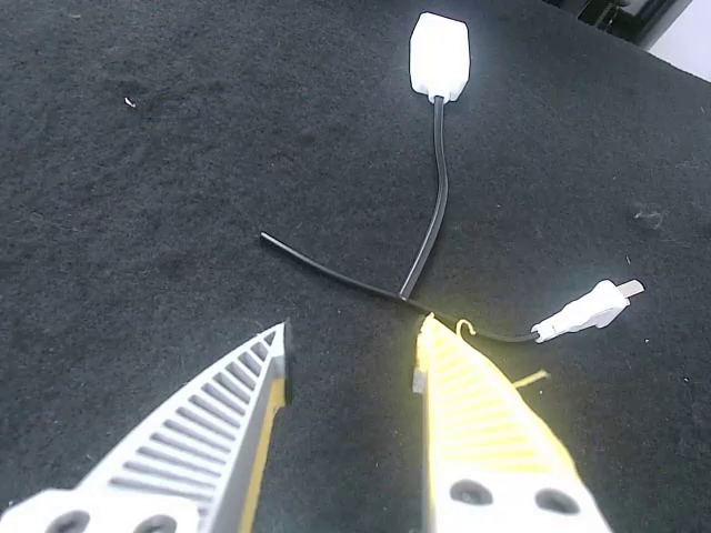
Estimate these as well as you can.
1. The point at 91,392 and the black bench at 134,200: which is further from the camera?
black bench at 134,200
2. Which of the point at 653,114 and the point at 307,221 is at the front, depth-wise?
point at 307,221
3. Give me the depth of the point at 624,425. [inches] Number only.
8.4
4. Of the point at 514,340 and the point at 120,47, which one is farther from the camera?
point at 120,47
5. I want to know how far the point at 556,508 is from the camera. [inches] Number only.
2.9
